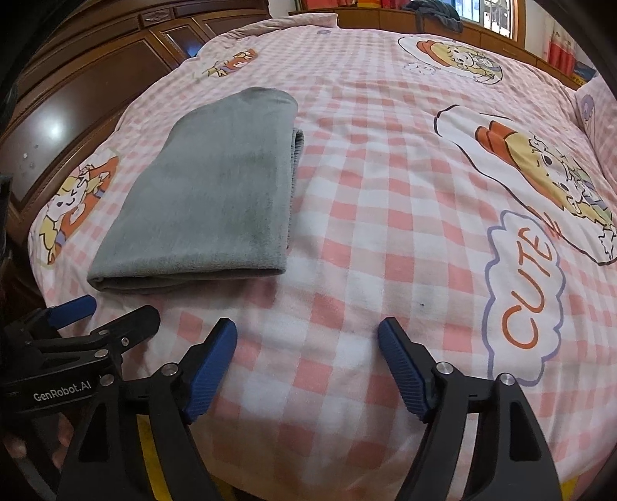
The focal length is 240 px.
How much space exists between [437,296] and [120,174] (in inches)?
15.25

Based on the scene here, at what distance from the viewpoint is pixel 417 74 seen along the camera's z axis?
361 mm

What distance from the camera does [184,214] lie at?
0.412ft

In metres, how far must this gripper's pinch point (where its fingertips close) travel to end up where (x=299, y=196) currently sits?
0.087

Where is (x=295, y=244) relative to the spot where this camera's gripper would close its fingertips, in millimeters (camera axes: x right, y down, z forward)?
(-9, -45, 10)

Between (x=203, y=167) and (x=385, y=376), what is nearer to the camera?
(x=385, y=376)

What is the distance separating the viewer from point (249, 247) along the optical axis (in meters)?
0.106

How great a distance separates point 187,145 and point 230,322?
0.520 feet

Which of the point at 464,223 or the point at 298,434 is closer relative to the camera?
the point at 298,434

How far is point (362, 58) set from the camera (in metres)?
0.434

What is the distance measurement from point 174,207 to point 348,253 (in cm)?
11.1

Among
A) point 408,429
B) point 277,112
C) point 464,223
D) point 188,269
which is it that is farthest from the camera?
point 277,112

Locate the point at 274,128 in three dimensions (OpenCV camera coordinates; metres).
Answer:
(-0.026, -0.096, 0.155)

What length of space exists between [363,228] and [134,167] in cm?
31.2

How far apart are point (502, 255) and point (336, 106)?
0.857 feet

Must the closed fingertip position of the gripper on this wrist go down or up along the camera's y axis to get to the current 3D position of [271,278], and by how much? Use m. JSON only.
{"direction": "up", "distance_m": 0.026}

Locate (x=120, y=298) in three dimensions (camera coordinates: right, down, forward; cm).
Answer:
(-13.9, 2.9, 13.3)

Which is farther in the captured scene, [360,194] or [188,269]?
[360,194]

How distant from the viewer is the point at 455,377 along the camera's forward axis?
0.064m

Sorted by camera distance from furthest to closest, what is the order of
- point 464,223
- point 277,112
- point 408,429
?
point 277,112 > point 464,223 > point 408,429

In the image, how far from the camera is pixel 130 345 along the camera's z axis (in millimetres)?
97

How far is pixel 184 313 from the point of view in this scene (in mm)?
123

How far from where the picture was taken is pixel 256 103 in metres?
0.188

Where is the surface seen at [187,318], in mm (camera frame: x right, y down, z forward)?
(-71, 34, 121)

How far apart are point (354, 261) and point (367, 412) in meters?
0.079

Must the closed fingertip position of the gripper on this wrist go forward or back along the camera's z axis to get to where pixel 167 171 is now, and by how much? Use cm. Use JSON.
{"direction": "forward", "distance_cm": 2.5}

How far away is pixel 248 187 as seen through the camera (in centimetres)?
12.7
